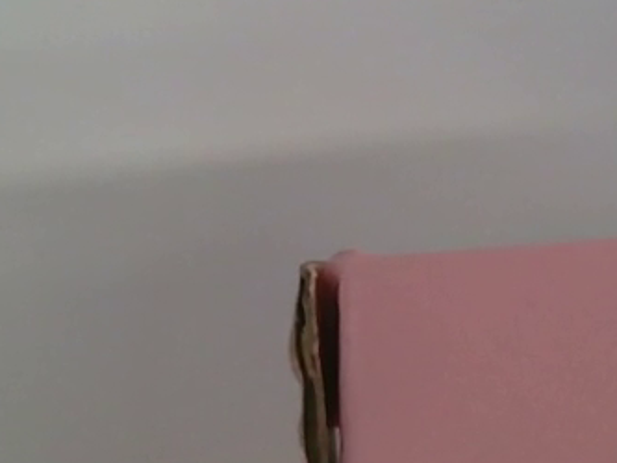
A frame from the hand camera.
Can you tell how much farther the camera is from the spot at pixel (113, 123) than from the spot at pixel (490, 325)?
0.224 m
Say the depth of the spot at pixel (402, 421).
0.068 m
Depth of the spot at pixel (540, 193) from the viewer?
0.331 m
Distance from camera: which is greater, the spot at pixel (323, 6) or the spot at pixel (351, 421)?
the spot at pixel (323, 6)
